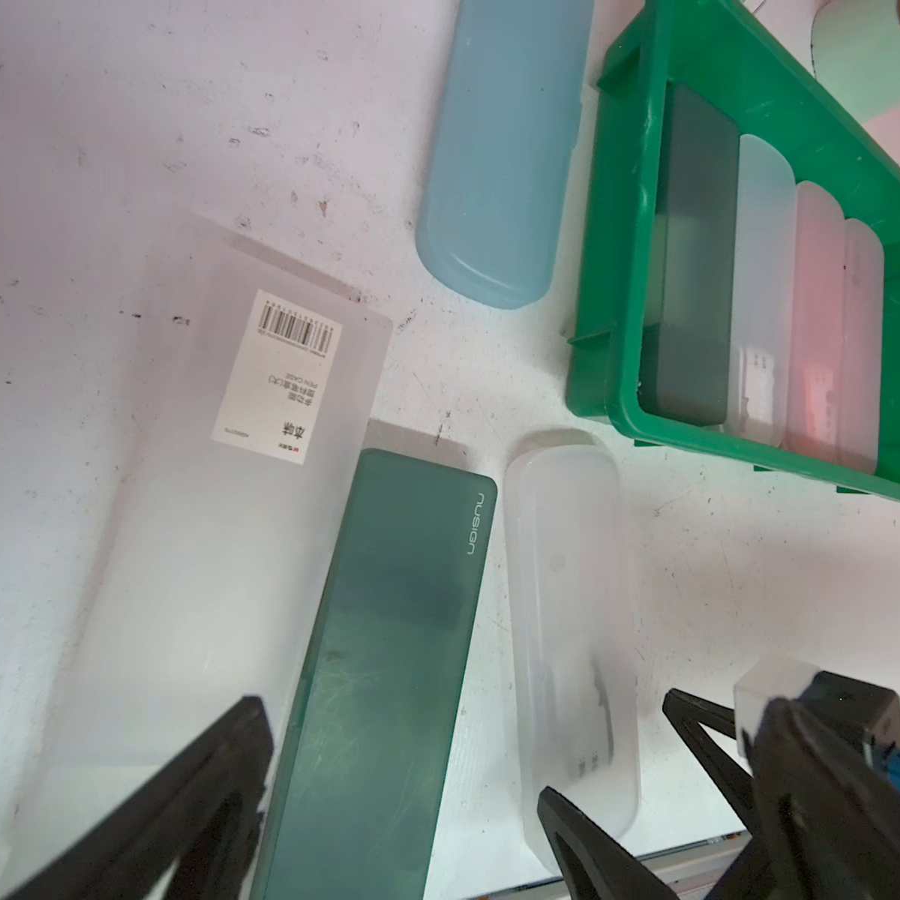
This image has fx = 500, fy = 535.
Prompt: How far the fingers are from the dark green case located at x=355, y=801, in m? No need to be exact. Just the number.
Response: 0.16

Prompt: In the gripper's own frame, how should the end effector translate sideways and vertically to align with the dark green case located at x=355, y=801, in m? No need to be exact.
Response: left by 0.06; down by 0.13

